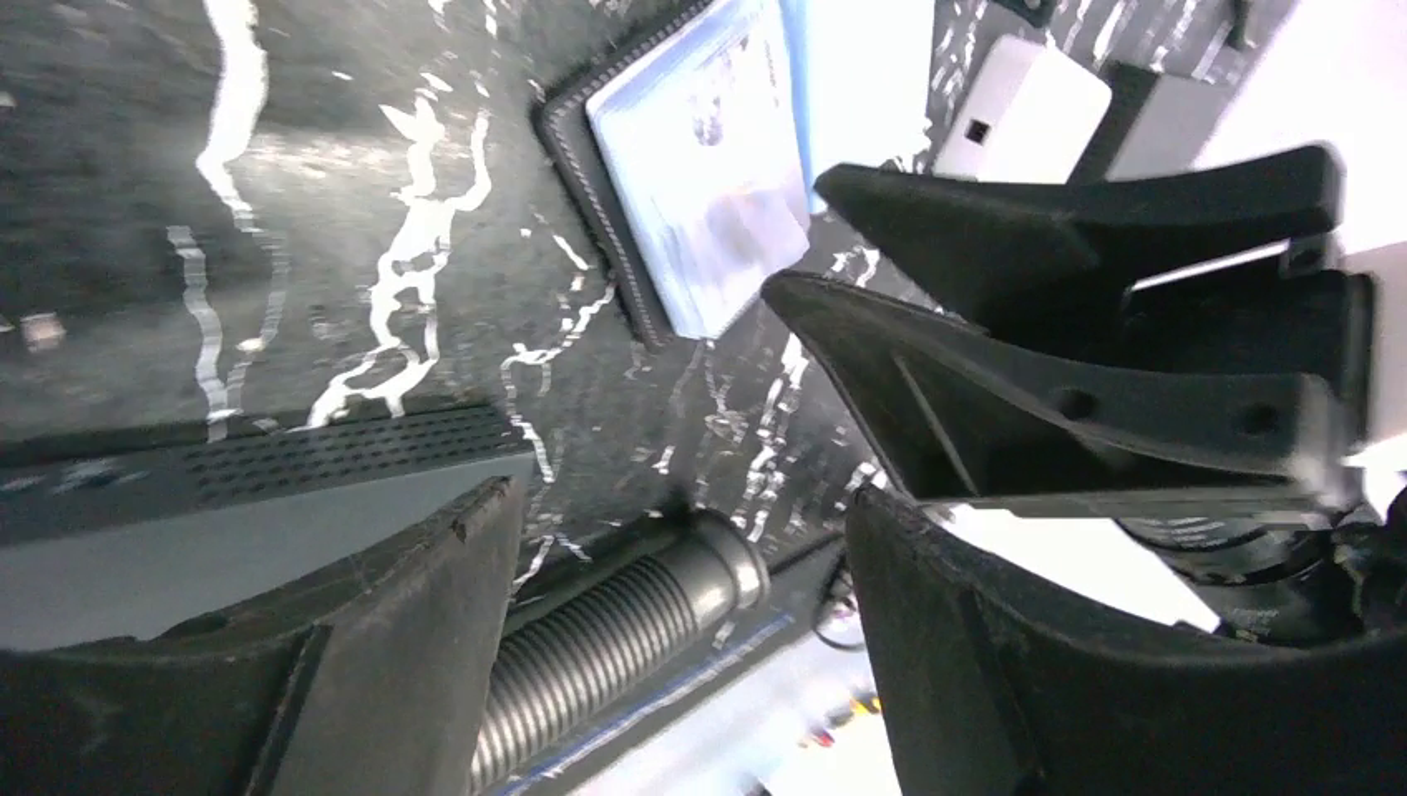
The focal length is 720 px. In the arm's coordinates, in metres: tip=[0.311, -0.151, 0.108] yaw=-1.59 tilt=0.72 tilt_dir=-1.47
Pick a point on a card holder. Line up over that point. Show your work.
Card holder: at (564, 128)
Going straight down, the gripper lands at: (461, 287)
Gap right in the picture ≈ 0.035 m
Gap up in the picture ≈ 0.037 m
Picture right, in the arm's axes = (cos(yaw), sin(yaw)) = (cos(-1.59), sin(-1.59)) = (-0.019, -1.000)
Picture up, in the arm's axes = (-sin(yaw), cos(yaw)) = (1.000, -0.019)
Move = gap right × picture right + gap up × picture up = 0.035 × (-0.019, -1.000) + 0.037 × (1.000, -0.019) = (0.036, -0.036) m
New position = tip + move = (0.311, -0.151) + (0.036, -0.036) = (0.347, -0.187) m
Length of the move = √(0.036² + (-0.036)²) = 0.051 m
Already lined up (within 0.02 m)? 0.051 ≥ 0.02, so no
